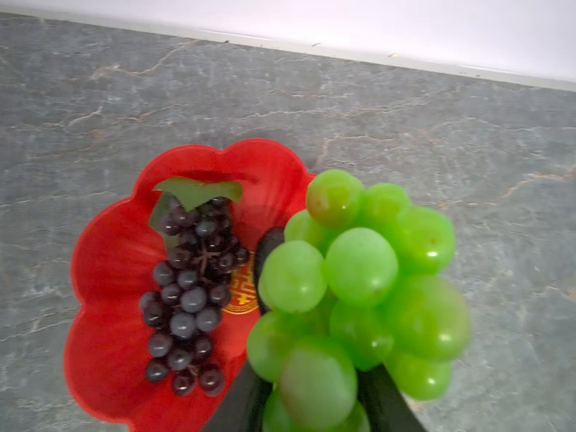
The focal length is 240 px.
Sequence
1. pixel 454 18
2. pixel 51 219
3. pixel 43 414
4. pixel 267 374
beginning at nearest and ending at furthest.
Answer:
1. pixel 267 374
2. pixel 43 414
3. pixel 51 219
4. pixel 454 18

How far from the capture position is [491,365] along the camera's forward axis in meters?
0.245

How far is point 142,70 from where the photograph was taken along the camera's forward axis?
1.071 feet

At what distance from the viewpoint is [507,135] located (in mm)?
330

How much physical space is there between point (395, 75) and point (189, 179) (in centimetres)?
32.1

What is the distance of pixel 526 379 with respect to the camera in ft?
0.795

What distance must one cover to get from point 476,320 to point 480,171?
18.2 centimetres

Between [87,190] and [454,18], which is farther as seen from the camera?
[454,18]

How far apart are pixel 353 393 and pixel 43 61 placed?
0.467m

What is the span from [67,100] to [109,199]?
0.446 feet

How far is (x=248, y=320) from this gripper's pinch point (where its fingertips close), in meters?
0.160

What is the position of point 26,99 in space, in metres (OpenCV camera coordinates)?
(-0.304, -0.128, 0.306)

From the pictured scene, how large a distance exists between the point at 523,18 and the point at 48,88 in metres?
0.623

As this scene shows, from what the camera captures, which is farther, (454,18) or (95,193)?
(454,18)

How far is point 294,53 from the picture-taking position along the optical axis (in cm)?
34.7

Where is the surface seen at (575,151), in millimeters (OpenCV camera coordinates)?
(432, -91, 329)

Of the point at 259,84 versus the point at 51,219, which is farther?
the point at 259,84

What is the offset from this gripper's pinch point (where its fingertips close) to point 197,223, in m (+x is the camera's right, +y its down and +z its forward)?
(-0.081, -0.044, 0.114)

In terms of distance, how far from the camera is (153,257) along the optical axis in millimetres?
246

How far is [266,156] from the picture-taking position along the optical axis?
25.0 cm

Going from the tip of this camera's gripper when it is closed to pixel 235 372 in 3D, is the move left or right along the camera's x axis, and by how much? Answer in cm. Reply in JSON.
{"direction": "left", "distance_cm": 5.3}

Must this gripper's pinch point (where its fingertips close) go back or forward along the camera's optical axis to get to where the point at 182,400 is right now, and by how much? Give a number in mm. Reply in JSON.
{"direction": "forward", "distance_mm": 109}

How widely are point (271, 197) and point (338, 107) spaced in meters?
0.160

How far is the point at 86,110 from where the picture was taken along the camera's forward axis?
0.305 m

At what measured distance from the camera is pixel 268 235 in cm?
22.0

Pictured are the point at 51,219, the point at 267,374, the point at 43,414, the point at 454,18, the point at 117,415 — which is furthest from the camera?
the point at 454,18

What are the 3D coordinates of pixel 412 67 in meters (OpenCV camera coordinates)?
(0.191, -0.213, 0.355)
